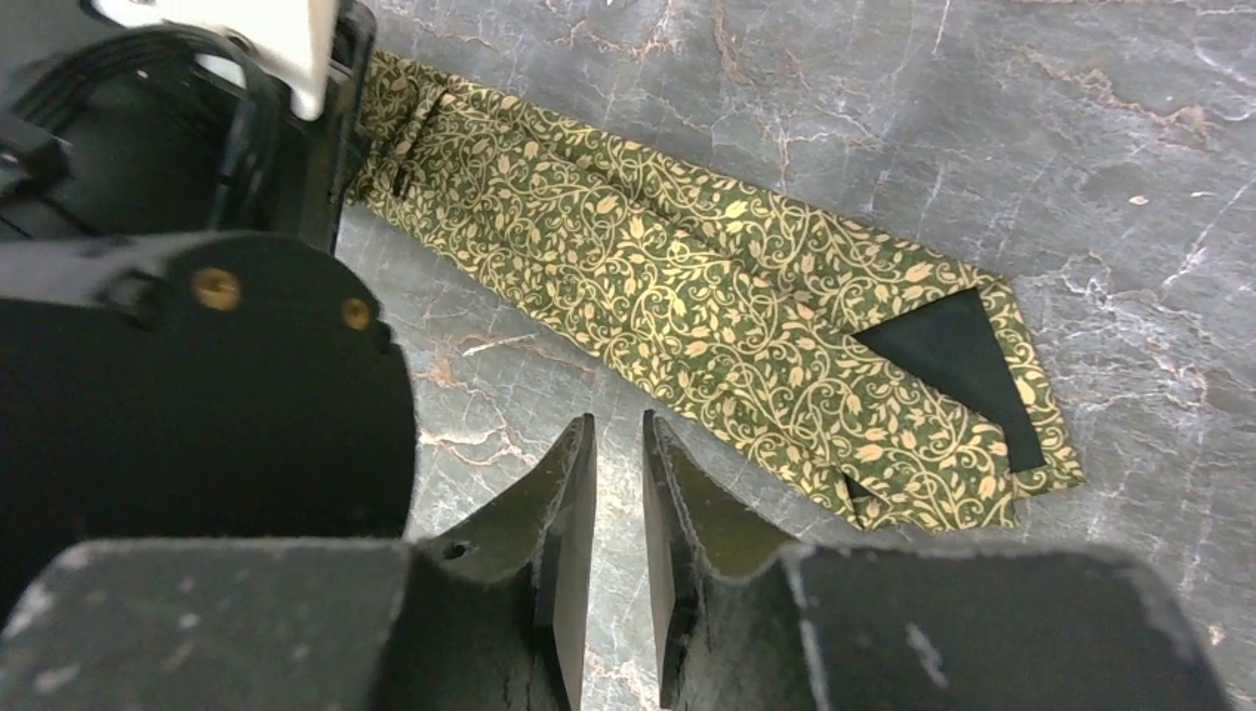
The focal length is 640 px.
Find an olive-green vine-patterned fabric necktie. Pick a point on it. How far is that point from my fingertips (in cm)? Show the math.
Where the fingertips would meet: pixel (618, 429), depth ≈ 15.0 cm
Olive-green vine-patterned fabric necktie: pixel (818, 336), depth ≈ 19.0 cm
Forward = object depth - fingertip depth = 19.0 - 15.0 = 4.0 cm
Right of the fingertips ≈ 5.9 cm
Down from the fingertips ≈ -2.3 cm
Total distance = sqrt(forward^2 + right^2 + down^2) = sqrt(4.0^2 + 5.9^2 + (-2.3)^2) = 7.5 cm
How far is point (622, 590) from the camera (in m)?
0.217
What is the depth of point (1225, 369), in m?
0.156
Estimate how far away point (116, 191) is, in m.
0.120
